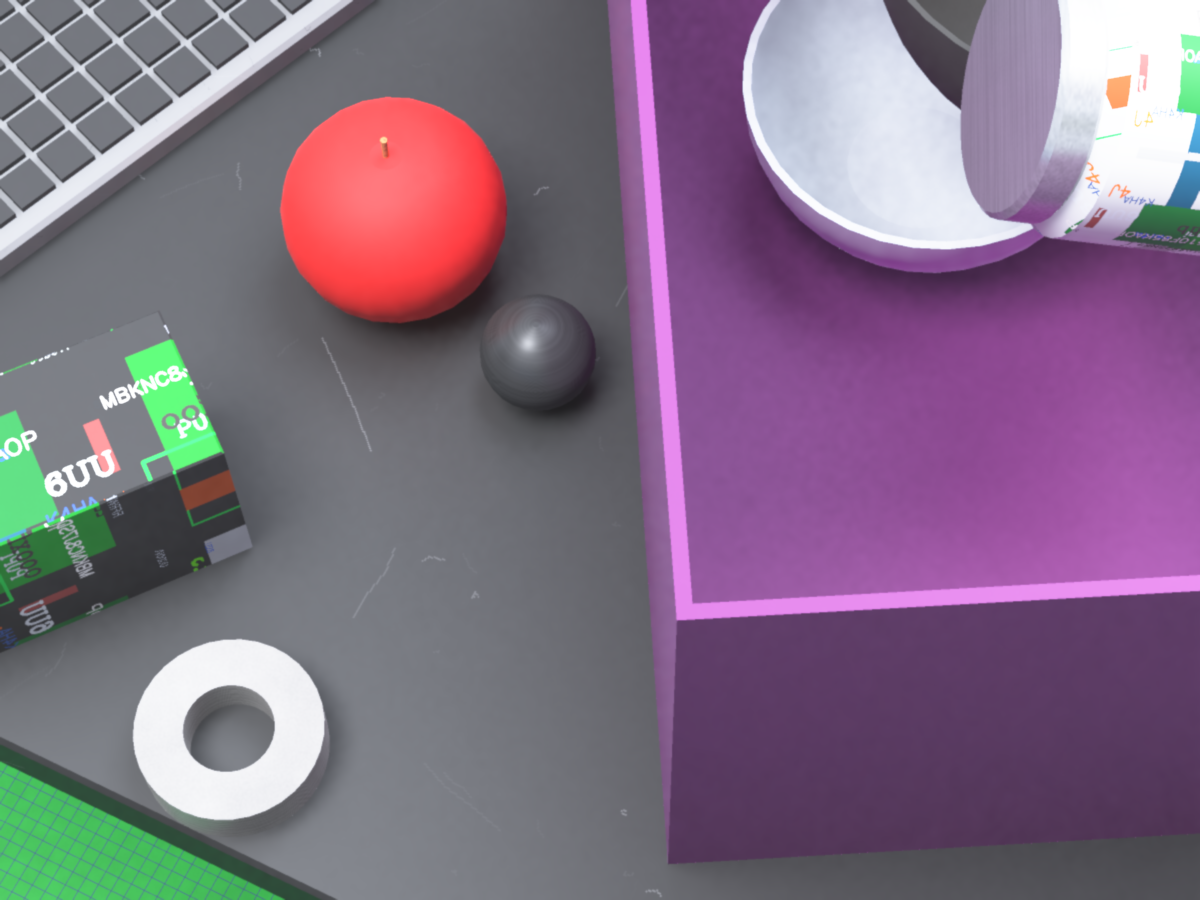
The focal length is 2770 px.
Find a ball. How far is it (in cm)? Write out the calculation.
Position in the image: (537, 352)
Opposite edges: (538, 294), (538, 410)
Apparent size = 410 - 294 = 116 px
Actual size ≈ 4.2 cm
Depth = focal length * actual size / apparent size = 2770 * 4.2 / 116 = 100.3 cm
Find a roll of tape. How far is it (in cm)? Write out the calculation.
Position in the image: (209, 691)
Opposite edges: (189, 650), (276, 825)
Apparent size = sqrt((276 - 189)^2 + (825 - 650)^2) = 195 px
Actual size ≈ 6.9 cm
Depth = focal length * actual size / apparent size = 2770 * 6.9 / 195 = 98.0 cm
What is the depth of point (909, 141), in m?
1.072
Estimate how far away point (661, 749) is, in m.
0.953
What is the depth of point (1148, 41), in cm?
80.9
